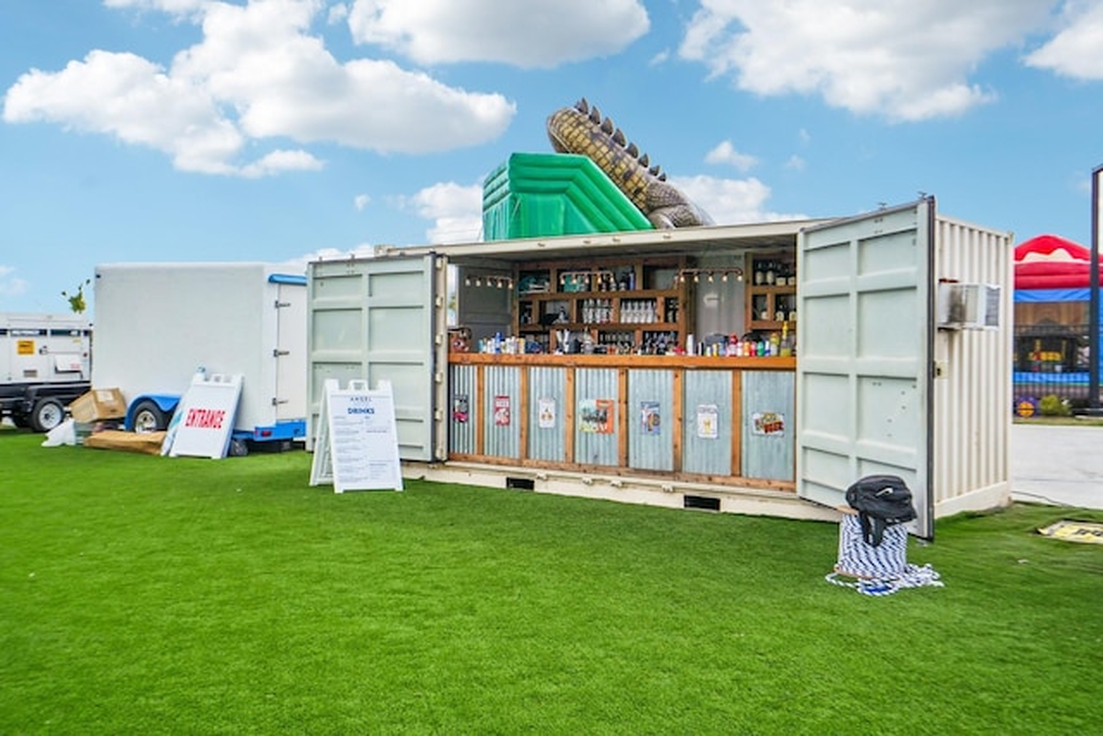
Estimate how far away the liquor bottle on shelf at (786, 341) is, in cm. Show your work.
Edges: (788, 321), (785, 357)
Physical size ≈ 37.0 cm
Size in the image = √((788 − 785)² + (357 − 321)²) = 36 px
Focal length ≈ 910 px
Distance from the camera = focal length × physical size / size in the image = 910 × 37.0 / 36 = 935.3 cm
